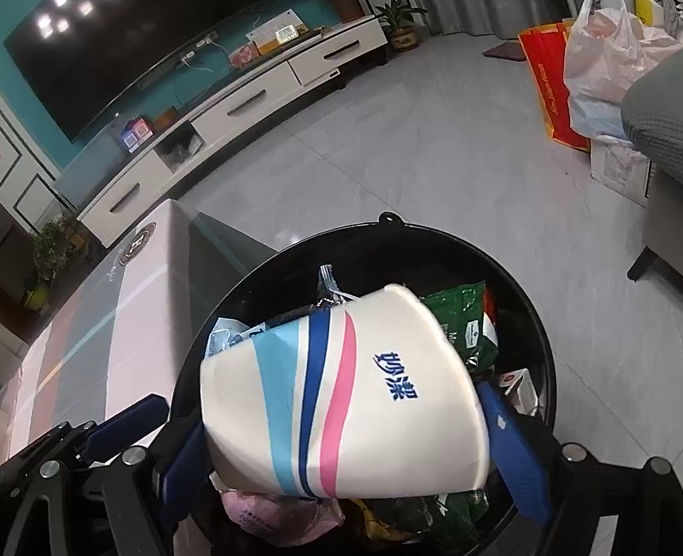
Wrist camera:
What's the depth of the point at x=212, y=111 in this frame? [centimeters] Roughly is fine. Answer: About 154 cm.
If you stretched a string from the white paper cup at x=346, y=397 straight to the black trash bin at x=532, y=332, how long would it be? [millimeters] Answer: About 94 mm.
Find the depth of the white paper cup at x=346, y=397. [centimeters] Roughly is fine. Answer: About 10 cm.
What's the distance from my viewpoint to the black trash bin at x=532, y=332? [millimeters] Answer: About 137 mm.
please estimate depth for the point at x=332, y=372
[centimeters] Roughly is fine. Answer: About 11 cm.
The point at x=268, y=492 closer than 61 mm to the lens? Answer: No.
